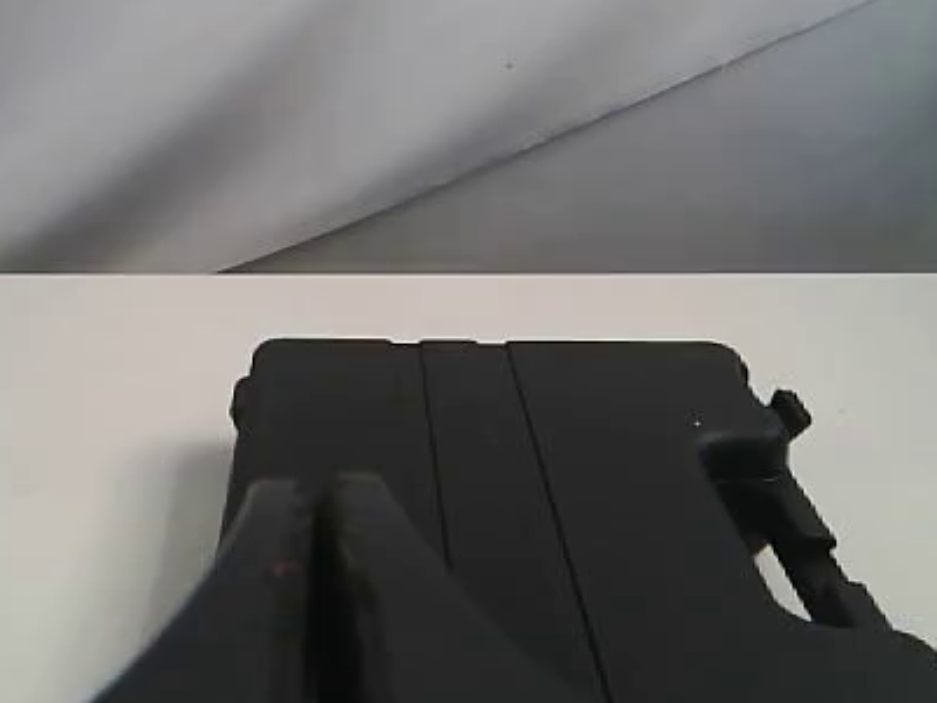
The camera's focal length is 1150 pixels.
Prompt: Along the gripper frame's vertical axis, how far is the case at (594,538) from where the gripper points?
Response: 12.3 cm down

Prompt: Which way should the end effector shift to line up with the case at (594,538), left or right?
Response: right

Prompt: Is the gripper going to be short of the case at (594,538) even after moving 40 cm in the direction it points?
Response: nope

